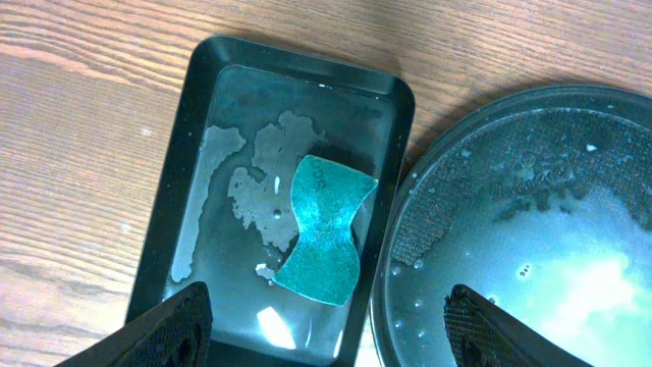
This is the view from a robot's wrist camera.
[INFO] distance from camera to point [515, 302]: 30cm
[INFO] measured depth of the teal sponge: 27cm
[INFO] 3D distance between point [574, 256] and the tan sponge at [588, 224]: Not in the image
